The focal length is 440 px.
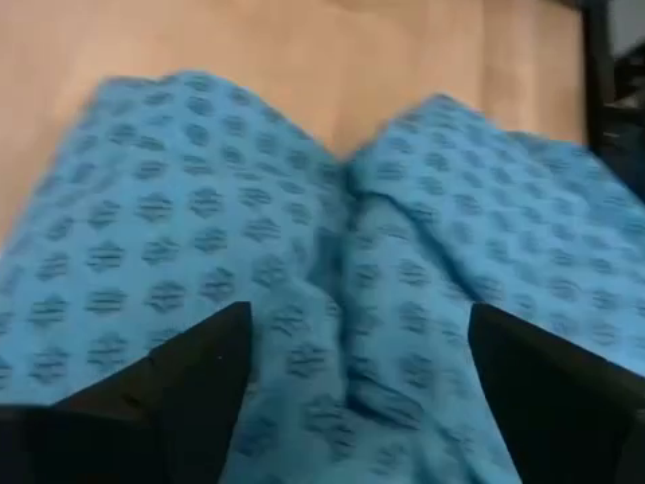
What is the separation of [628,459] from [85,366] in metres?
0.12

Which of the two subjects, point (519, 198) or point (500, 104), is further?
point (500, 104)

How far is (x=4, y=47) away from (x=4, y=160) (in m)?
0.06

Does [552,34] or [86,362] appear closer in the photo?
[86,362]

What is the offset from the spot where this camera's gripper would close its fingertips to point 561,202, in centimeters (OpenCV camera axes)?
(10.4, -3.9, 9.6)

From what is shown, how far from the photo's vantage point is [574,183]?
0.751 feet

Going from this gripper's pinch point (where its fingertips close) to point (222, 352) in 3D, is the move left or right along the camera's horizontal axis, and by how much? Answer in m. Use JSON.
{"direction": "left", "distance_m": 0.028}

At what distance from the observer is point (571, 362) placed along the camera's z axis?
7.4 cm

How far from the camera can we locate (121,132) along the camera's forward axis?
6.60 inches

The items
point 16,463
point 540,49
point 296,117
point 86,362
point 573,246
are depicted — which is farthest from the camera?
point 540,49

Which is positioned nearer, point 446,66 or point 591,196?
point 591,196

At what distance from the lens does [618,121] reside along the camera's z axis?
32.8 centimetres

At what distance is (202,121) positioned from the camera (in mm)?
178

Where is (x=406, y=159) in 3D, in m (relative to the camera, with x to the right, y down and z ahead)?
(0.035, -0.035, 0.185)

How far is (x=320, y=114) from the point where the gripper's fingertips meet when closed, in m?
0.19

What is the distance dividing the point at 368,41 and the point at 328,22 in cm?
3.1

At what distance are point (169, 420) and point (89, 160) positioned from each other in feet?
0.43

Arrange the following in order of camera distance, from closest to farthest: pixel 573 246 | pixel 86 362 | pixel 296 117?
1. pixel 86 362
2. pixel 573 246
3. pixel 296 117

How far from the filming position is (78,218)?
0.14 meters

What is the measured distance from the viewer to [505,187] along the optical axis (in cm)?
19.8

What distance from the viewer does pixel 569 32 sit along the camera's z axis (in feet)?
1.24

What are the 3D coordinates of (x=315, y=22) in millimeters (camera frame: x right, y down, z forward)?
(-5, -148, 294)

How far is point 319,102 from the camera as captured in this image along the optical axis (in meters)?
0.27

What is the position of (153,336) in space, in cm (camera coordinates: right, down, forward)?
(-5.0, 2.8, 12.7)

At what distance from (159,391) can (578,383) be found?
6.4 cm

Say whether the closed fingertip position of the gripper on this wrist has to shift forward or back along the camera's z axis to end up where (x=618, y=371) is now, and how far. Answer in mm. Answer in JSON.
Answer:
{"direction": "back", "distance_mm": 38}

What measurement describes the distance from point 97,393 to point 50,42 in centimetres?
22.9
